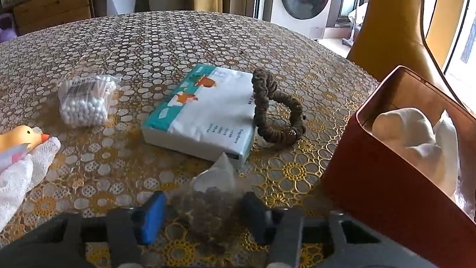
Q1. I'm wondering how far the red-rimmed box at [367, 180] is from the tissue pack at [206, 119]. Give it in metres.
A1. Around 0.129 m, point to point.

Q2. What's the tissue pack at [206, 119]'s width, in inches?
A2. Just about 3.1 in.

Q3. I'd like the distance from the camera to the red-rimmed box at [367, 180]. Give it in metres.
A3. About 0.139 m.

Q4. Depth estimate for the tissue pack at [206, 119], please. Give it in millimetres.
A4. I'd say 199 mm.

